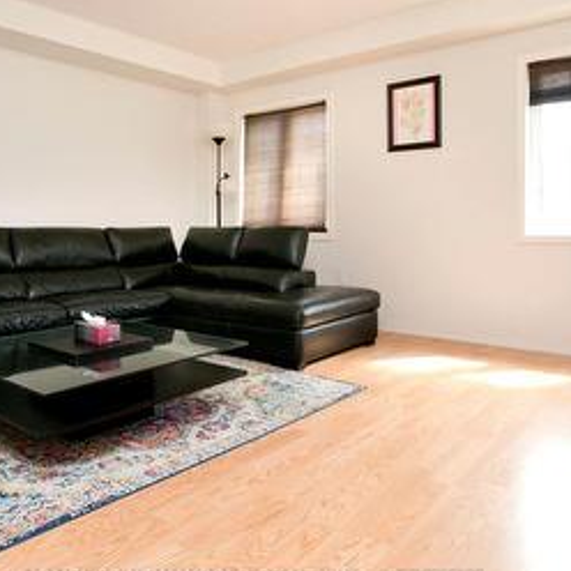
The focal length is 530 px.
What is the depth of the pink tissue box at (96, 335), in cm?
265.1
